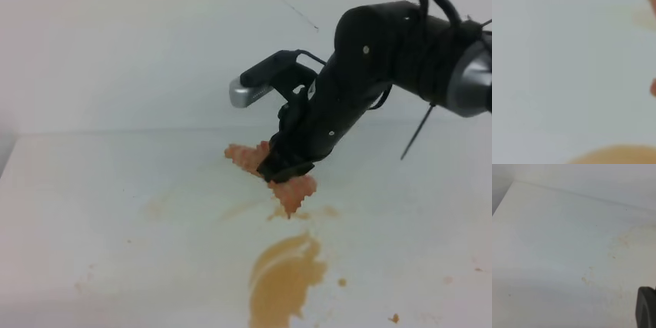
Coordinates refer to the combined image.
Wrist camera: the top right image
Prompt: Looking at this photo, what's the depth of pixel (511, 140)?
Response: 0.288 metres

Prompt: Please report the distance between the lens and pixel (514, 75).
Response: 0.289 metres

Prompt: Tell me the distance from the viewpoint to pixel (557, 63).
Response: 0.287 metres

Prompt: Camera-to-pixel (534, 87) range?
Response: 0.288 metres

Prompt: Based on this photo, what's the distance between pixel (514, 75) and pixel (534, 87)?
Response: 0.016 metres

